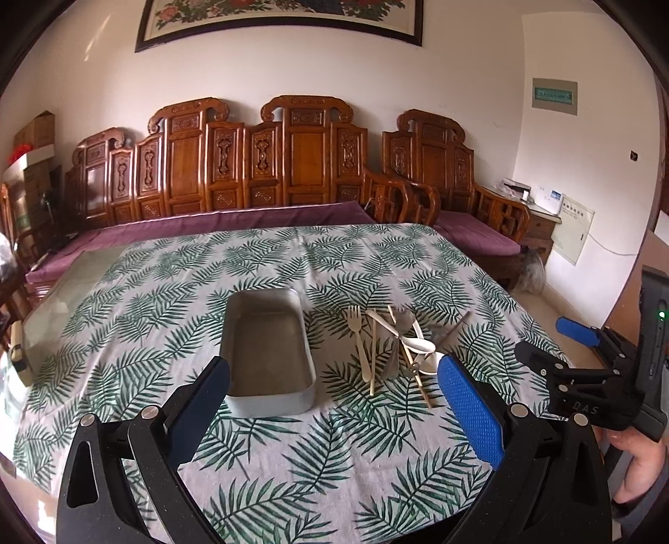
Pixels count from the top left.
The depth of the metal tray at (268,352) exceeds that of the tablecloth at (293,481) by 15.9 centimetres.
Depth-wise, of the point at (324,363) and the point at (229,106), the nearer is the point at (324,363).
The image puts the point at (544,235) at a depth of 132.8 centimetres.
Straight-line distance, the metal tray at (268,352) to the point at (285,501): 22.7 centimetres.
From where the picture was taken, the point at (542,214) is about 125.2 centimetres away.
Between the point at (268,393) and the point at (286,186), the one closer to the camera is the point at (268,393).
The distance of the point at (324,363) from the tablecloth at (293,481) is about 18.6 centimetres.
